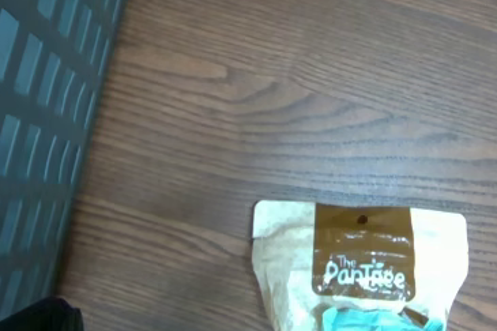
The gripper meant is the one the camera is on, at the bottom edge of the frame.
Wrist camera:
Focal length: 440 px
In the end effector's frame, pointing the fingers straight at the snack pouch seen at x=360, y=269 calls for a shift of 4.7 cm to the right and 11.8 cm down.
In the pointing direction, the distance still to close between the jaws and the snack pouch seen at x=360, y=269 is 16.6 cm.
